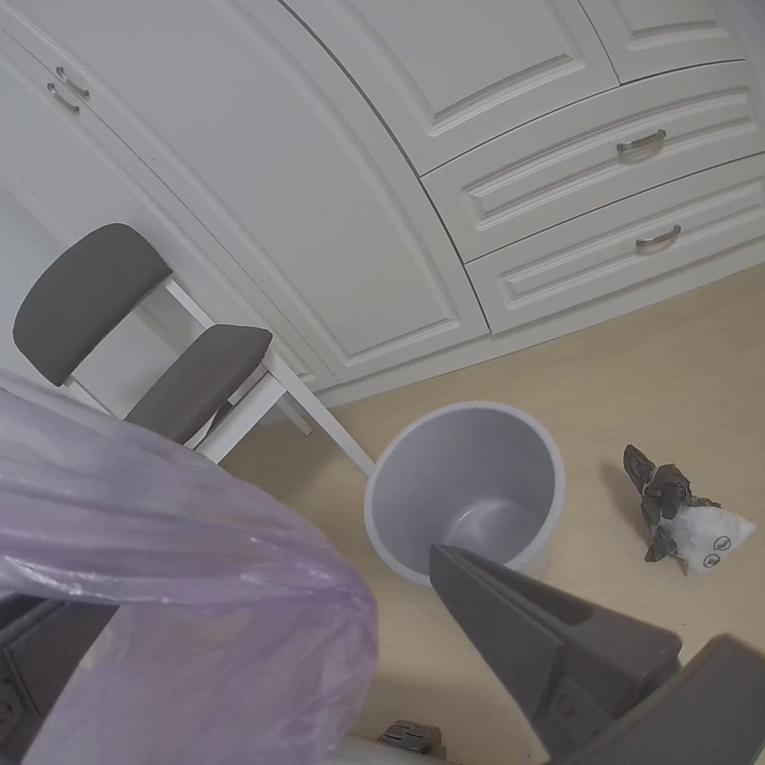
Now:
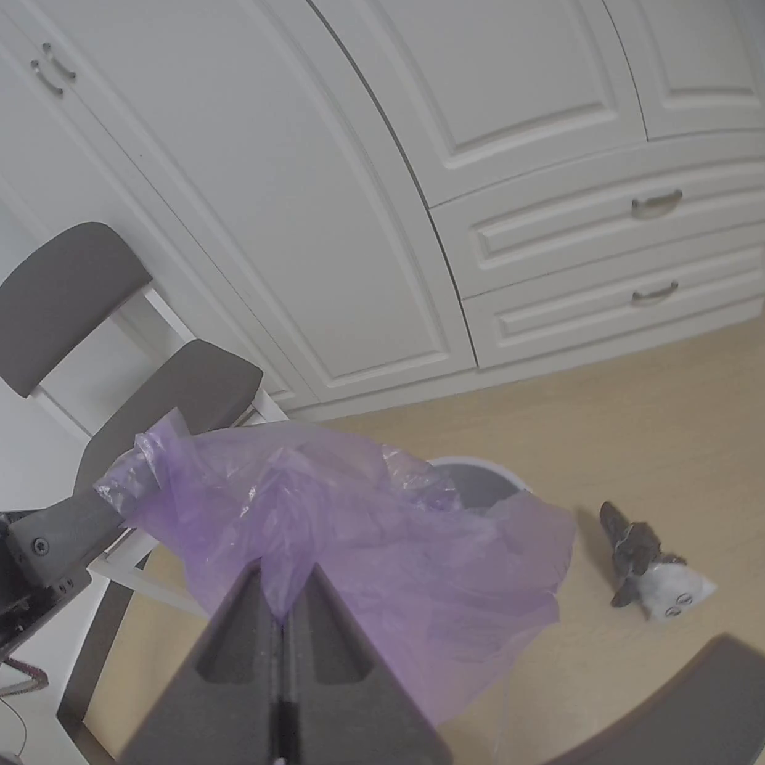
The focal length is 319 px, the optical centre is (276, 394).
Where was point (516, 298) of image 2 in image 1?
[519, 257]
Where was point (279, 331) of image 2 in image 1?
[294, 312]
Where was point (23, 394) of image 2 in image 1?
[57, 383]
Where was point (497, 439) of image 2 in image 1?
[517, 403]
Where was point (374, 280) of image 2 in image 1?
[377, 253]
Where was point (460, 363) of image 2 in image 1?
[472, 330]
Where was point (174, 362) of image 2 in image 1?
[193, 348]
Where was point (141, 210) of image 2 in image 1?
[157, 209]
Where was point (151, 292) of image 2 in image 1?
[172, 284]
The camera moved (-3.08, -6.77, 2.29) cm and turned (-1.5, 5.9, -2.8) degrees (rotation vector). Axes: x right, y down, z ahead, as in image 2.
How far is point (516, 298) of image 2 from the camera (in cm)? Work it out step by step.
In image 1: (519, 257)
Lens distortion: too large to triangulate
Depth ≈ 48.4 cm
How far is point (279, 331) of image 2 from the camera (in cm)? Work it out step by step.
In image 1: (294, 312)
Lens distortion: small
Without the rotation = (294, 312) rotated by (1.5, -5.9, 2.8) degrees = (265, 303)
Parallax in y = 303 − 331 = -28 px
Pixels from centre = 303 − 394 = -91 px
Depth = (focal length × move down − pixels from centre × move ahead) ÷ parallax = (319 × (-6.77) − (-91) × 2.29) ÷ (-28) = (-2159.63 − (-208.39)) ÷ (-28) = -1951.24 ÷ (-28) = 69.7 cm
